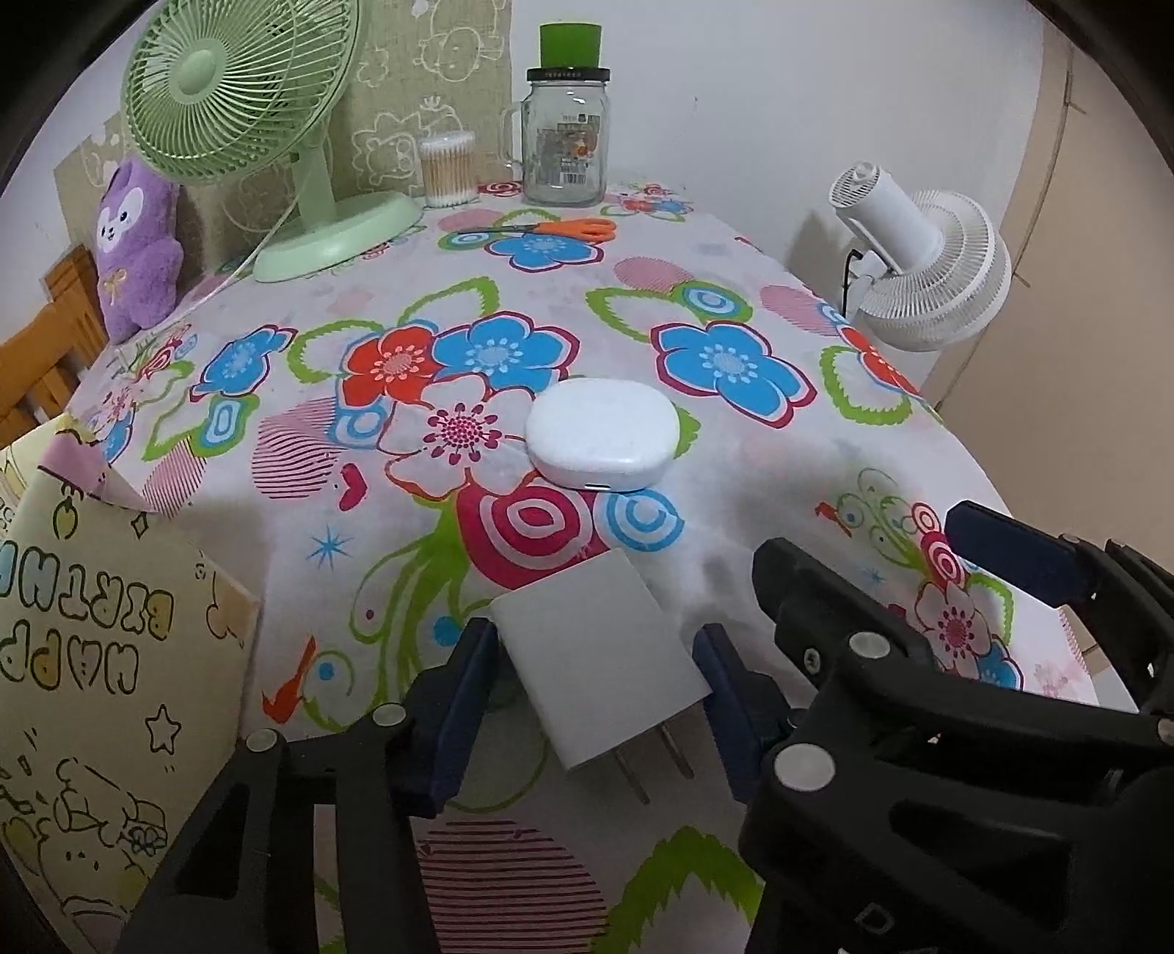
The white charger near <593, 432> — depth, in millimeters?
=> 151 mm
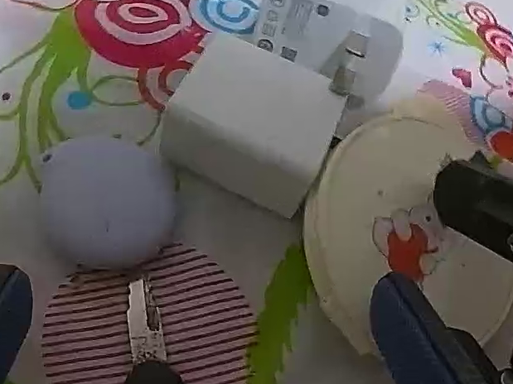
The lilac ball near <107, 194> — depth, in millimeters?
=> 139 mm
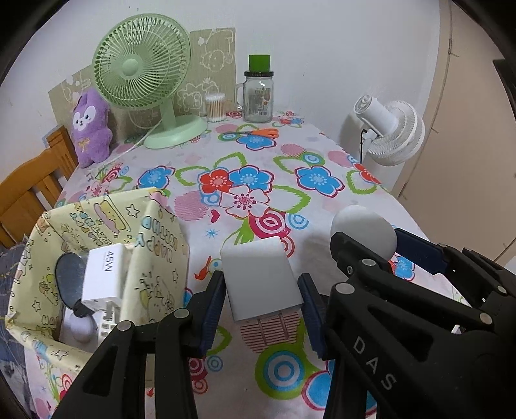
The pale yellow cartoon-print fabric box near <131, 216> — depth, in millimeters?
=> 159 mm
